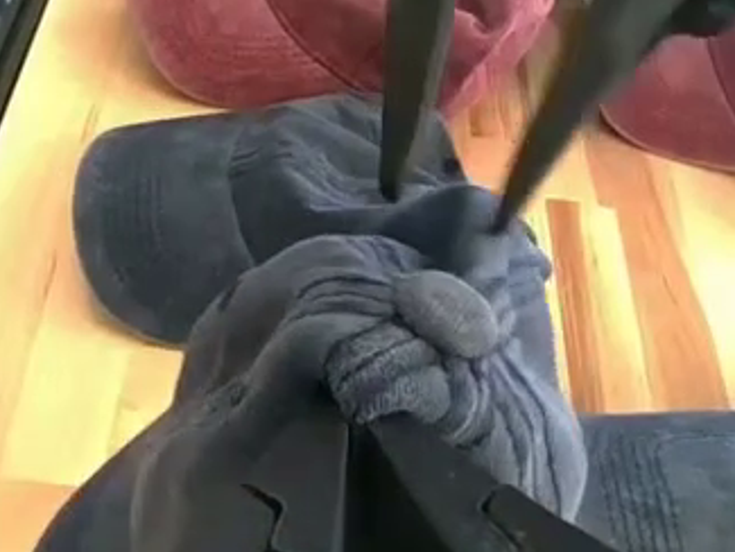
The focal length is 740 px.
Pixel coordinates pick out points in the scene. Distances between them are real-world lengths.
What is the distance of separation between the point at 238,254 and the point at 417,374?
23.5 centimetres

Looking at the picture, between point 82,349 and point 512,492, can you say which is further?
point 82,349

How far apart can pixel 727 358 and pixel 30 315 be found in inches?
14.17

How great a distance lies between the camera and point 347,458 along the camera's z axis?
0.272 ft

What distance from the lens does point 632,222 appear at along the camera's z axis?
452mm

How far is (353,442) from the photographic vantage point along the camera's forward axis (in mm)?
89

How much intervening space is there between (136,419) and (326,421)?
0.814 feet

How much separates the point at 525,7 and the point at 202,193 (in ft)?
0.78

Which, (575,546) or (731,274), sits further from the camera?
(731,274)

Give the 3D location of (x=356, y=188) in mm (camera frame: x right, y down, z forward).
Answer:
(-6, -39, 331)

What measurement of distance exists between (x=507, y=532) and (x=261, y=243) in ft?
0.88

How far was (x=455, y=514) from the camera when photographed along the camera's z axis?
0.07m

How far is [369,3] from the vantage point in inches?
16.38

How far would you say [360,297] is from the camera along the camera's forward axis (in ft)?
0.37

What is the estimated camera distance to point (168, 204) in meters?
0.33

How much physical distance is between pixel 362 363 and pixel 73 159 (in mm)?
330

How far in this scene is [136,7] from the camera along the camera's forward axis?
40.7cm

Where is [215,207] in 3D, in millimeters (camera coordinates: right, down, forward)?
(-70, -32, 331)

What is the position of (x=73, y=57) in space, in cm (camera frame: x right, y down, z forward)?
(-17.5, -13.0, 41.9)

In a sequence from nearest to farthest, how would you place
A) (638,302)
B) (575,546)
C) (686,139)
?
(575,546) < (638,302) < (686,139)

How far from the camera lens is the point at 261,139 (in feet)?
1.11

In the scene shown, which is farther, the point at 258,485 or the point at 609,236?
the point at 609,236

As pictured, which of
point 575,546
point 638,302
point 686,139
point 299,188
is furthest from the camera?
point 686,139
